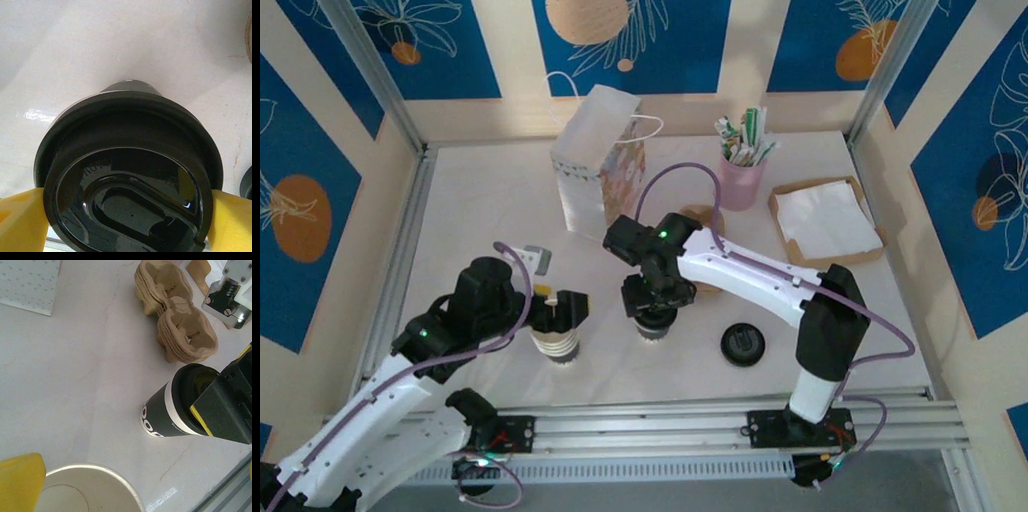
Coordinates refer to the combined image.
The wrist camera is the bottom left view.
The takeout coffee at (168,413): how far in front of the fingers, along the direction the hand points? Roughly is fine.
13 centimeters.
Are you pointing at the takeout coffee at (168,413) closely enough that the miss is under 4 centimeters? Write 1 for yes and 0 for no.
0
